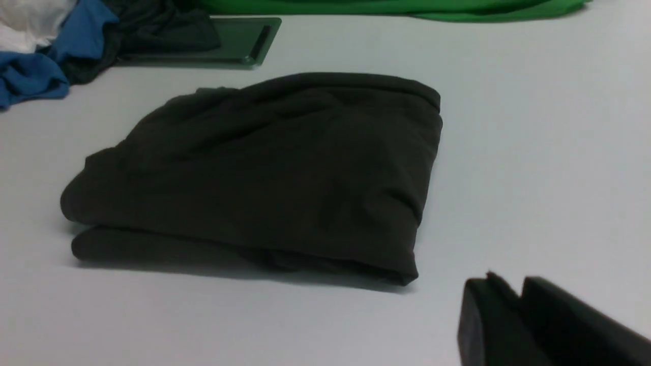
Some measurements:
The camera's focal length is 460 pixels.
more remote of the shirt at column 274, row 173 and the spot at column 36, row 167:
spot at column 36, row 167
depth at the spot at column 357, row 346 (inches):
13.3
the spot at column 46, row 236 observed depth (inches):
17.3
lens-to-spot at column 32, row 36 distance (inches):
22.8
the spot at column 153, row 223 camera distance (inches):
15.2
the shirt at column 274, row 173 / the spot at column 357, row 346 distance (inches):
6.1
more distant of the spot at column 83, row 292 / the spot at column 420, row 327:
spot at column 83, row 292
